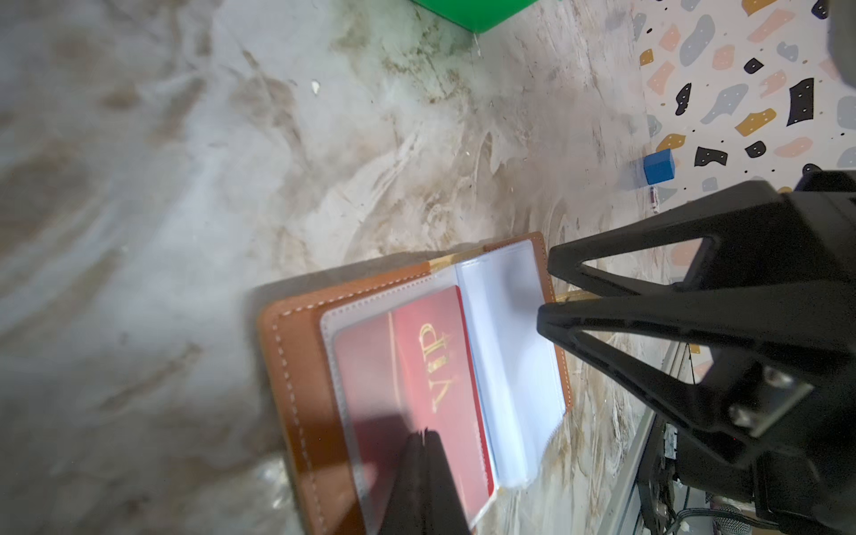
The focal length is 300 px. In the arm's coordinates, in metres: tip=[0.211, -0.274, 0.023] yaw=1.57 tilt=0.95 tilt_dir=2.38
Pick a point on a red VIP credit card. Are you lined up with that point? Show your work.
Red VIP credit card: at (402, 355)
Going straight down, the gripper lands at: (397, 437)
Error right in the picture ≈ -0.007 m
Error up in the picture ≈ 0.027 m
Picture right, in the arm's axes = (cos(yaw), sin(yaw)) = (cos(1.57), sin(1.57)) = (0.001, 1.000)
Picture up, in the arm's axes = (-sin(yaw), cos(yaw)) = (-1.000, 0.001)
Move = error right * picture right + error up * picture up = -0.007 * (0.001, 1.000) + 0.027 * (-1.000, 0.001) = (-0.027, -0.007) m
Goal = tip + move = (0.211, -0.274) + (-0.027, -0.007) = (0.184, -0.281) m
Length of the move = sqrt((-0.027)^2 + (-0.007)^2) = 0.028 m
Lined up (within 0.02 m)? 0.028 >= 0.02, so no
